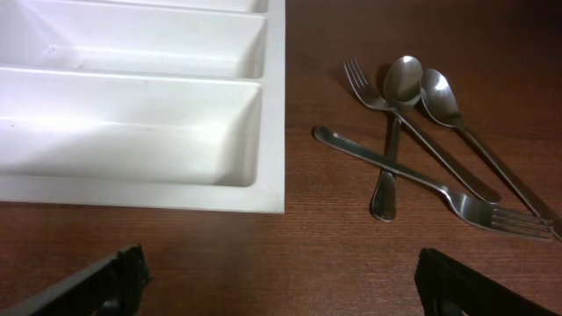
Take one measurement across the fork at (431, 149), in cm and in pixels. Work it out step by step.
Real span ≈ 19.0 cm
Opposite edges: (344, 67), (484, 199)
Apparent span = sqrt((484 - 344)^2 + (199 - 67)^2) = 192 px
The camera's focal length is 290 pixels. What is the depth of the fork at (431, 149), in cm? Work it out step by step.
Depth = focal length * real span / apparent span = 290 * 19.0 / 192 = 28.7 cm
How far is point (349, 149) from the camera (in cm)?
25.5
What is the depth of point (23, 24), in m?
0.274
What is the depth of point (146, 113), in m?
0.238
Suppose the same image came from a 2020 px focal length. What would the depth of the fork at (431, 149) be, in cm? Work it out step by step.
Depth = focal length * real span / apparent span = 2020 * 19.0 / 192 = 199.9 cm
